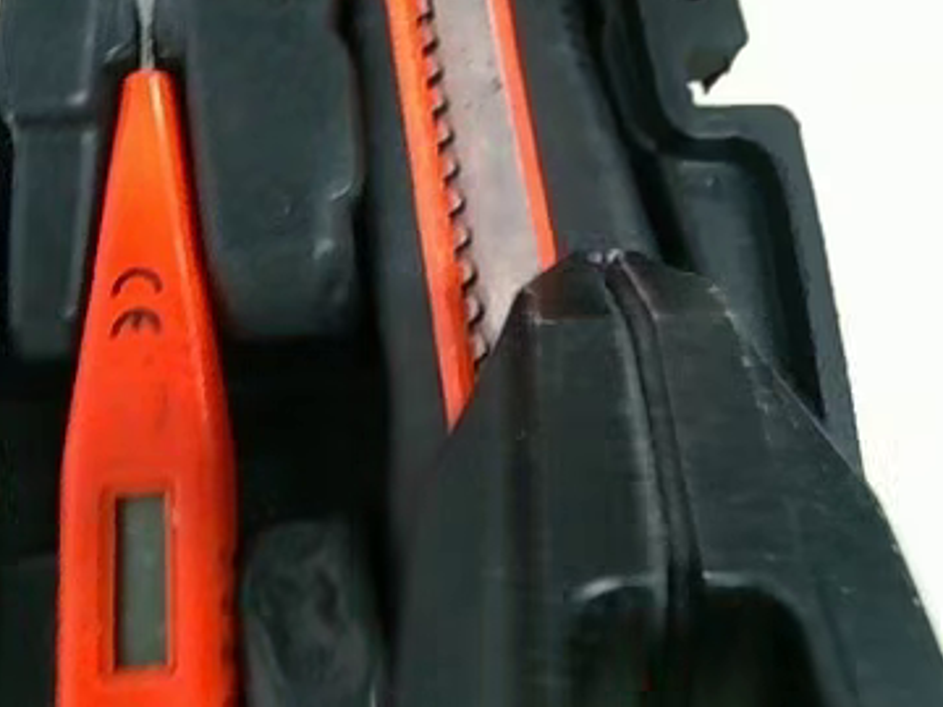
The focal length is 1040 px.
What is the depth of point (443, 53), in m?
0.13
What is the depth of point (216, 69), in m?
0.12
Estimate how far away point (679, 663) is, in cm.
6.1
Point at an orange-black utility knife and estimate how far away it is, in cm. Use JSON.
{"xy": [470, 24], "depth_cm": 13.1}
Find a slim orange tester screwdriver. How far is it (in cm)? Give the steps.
Position in the image: (137, 388)
Edge pixels: (66, 430), (231, 432)
Apparent size = √((231 - 66)² + (432 - 430)²) = 165 px
Physical size ≈ 1.7 cm
Distance from the camera = focal length × physical size / apparent size = 1040 × 1.7 / 165 = 10.7 cm
